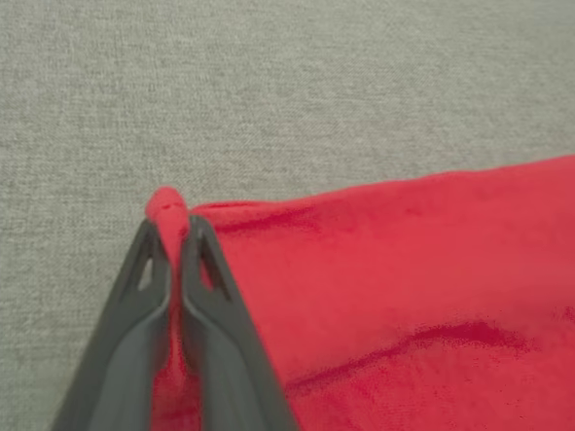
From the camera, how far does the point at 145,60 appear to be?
16.7 cm

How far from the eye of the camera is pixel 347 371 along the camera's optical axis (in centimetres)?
12.1

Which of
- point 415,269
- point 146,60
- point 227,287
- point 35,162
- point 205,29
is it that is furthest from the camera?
point 205,29

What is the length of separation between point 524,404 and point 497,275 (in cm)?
3.4

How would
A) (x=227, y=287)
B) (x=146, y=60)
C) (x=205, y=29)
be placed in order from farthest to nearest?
(x=205, y=29), (x=146, y=60), (x=227, y=287)

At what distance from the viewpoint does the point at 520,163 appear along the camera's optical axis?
18.7cm

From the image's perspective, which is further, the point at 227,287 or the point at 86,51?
the point at 86,51

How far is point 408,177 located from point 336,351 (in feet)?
0.233

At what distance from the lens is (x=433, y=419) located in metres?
0.122

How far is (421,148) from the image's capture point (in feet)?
0.584

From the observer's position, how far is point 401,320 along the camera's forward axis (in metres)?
0.131

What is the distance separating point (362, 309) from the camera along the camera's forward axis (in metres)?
0.129

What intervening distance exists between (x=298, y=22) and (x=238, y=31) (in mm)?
30

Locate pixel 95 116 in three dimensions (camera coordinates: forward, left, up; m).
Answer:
(0.143, 0.061, 0.032)

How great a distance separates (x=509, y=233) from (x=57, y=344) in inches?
5.56

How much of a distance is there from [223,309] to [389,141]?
113 millimetres

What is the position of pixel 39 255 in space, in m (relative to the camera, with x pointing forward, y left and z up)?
(0.109, 0.062, -0.010)

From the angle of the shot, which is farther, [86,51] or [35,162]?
[86,51]

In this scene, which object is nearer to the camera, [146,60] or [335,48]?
[146,60]

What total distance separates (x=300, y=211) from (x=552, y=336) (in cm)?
7.4

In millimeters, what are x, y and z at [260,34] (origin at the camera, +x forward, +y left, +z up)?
(197, 11, 75)

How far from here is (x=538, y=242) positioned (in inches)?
6.79

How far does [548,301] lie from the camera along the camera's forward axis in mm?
147
